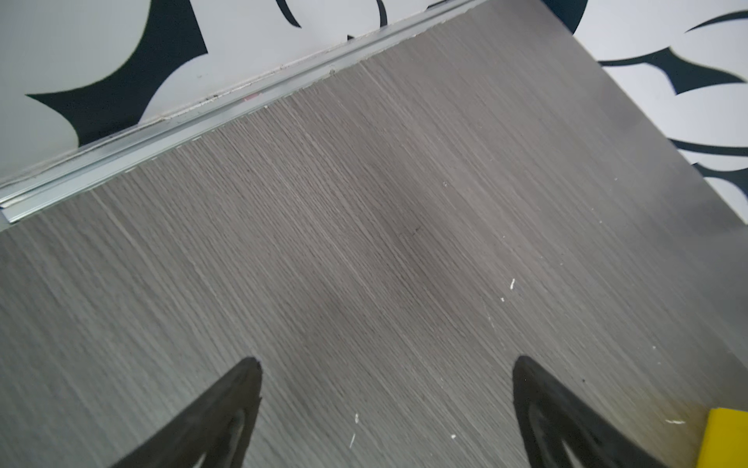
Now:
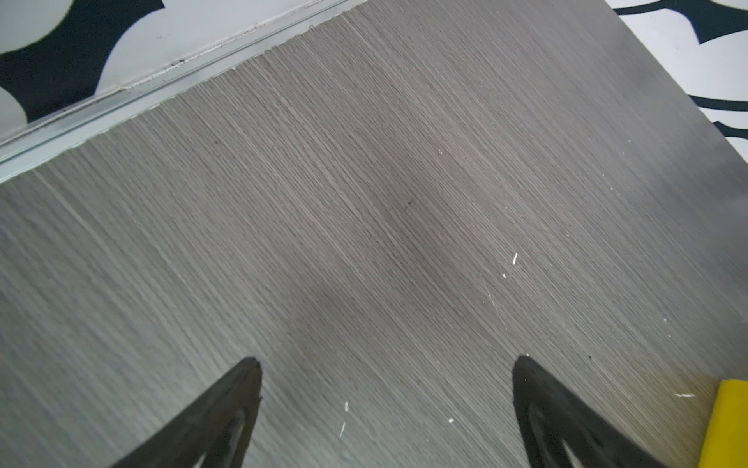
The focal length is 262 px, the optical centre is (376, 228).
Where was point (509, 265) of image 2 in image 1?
[507, 290]
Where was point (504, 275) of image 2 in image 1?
[502, 299]
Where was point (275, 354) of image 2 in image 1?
[293, 365]
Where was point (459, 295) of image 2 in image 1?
[461, 316]
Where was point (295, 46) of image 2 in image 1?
[318, 89]
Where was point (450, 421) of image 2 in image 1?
[452, 437]
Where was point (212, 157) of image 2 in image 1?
[244, 183]
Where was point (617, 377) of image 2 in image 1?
[610, 401]
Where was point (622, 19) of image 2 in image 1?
[606, 70]
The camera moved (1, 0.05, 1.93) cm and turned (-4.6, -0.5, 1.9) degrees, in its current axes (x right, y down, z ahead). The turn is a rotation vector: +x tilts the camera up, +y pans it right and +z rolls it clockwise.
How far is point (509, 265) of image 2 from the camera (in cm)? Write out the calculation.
Match in image 1: (507, 290)
Lens distortion: small
Corrected for the turn = (507, 290) rotated by (4.6, 0.5, -1.9) degrees = (510, 264)
Shift in x = 510 - 509 = 1 px, too small to triangulate
Depth ≈ 20.7 cm
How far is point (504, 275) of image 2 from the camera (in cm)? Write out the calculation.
Match in image 1: (502, 299)
Lens distortion: small
Corrected for the turn = (502, 299) rotated by (4.6, 0.5, -1.9) degrees = (504, 273)
Shift in y = 273 - 275 = -2 px, too small to triangulate
Depth ≈ 20.3 cm
